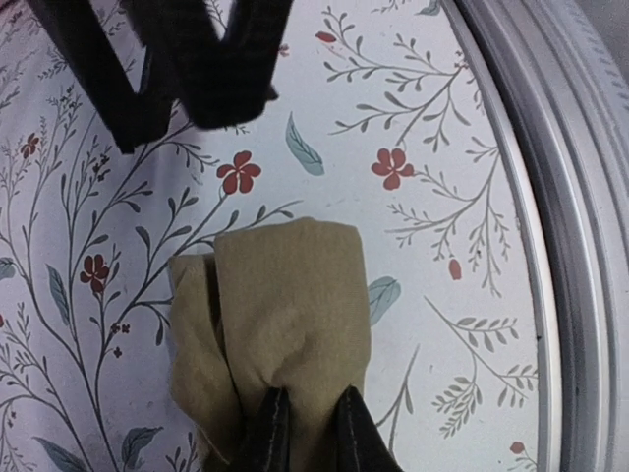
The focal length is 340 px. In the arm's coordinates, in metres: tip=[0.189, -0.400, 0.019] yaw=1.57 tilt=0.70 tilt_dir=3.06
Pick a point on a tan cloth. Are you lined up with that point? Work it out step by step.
Tan cloth: pixel (291, 279)
Going straight down, the gripper lands at: (309, 388)
Offset right in the image ≈ -0.007 m
Offset up in the image ≈ 0.036 m
Image right, in the arm's axes = (cos(yaw), sin(yaw)) = (cos(1.57), sin(1.57)) = (0.001, 1.000)
Image up, in the arm's axes = (-sin(yaw), cos(yaw)) = (-1.000, 0.001)
Move = offset right × image right + offset up × image up = -0.007 × (0.001, 1.000) + 0.036 × (-1.000, 0.001) = (-0.036, -0.007) m
Goal = tip + move = (0.189, -0.400) + (-0.036, -0.007) = (0.153, -0.407) m
Distance to move = √((-0.036)² + (-0.007)²) = 0.037 m
Lined up (within 0.02 m)? 0.037 ≥ 0.02, so no
